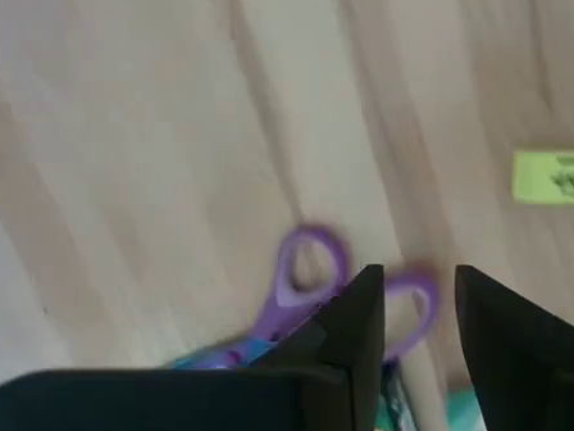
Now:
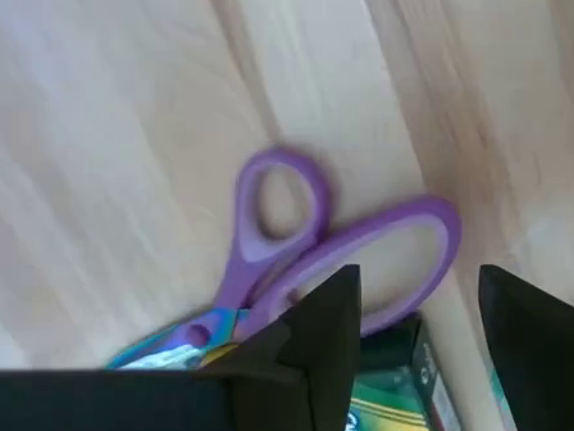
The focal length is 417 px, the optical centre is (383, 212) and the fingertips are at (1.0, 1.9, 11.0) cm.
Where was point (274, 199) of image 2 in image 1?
[303, 262]
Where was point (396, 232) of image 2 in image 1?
[390, 296]
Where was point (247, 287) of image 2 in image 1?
[277, 325]
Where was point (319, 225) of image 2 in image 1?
[335, 285]
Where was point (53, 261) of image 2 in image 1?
[114, 292]
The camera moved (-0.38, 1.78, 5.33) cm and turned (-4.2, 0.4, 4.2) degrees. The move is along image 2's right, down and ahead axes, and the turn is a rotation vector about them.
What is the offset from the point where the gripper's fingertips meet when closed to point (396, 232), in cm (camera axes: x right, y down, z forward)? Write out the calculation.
Match in image 1: (390, 296)
Lens distortion: small
Corrected for the turn = (390, 296) rotated by (4.2, -0.4, -4.2) degrees = (392, 264)
Disparity in y = 264 - 232 = 32 px
Pixels from centre = 264 - 212 = 52 px
Depth = (focal length × move down - pixels from centre × move ahead) / disparity = (417 × 1.78 - 52 × 5.33) / 32 = (742.26 - 277.16) / 32 = 465.1 / 32 = 14.5 cm
Right of the camera = (x - centre x) × depth / focal length = (396 - 383) × 14.5 / 417 = 0.5 cm
Down from the camera = (y - centre y) × depth / focal length = (232 - 212) × 14.5 / 417 = 0.7 cm
From the fingertips = (right, down, depth) - fingertips = (0.5, 0.7, 14.5) - (1.0, 1.9, 11.0) = (-0.5, -1.2, 3.5) cm
Between the fingers? no
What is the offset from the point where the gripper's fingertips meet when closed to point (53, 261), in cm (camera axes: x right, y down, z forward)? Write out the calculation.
Match in image 1: (114, 292)
Lens distortion: small
Corrected for the turn = (114, 292) rotated by (4.2, -0.4, -4.2) degrees = (119, 280)
Disparity in x = 119 - 53 = 66 px
Pixels from centre = 119 - 383 = -264 px
Depth = (focal length × move right - pixels from centre × move ahead) / disparity = (417 × (-0.38) - (-264) × 5.33) / 66 = (-158.46 - (-1407.12)) / 66 = 1248.66 / 66 = 18.9 cm
Right of the camera ≈ -15.2 cm
Down from the camera ≈ 2.2 cm
From the fingertips = (right, down, depth) - fingertips = (-15.2, 2.2, 18.9) - (1.0, 1.9, 11.0) = (-16.2, 0.3, 7.9) cm
Between the fingers? no
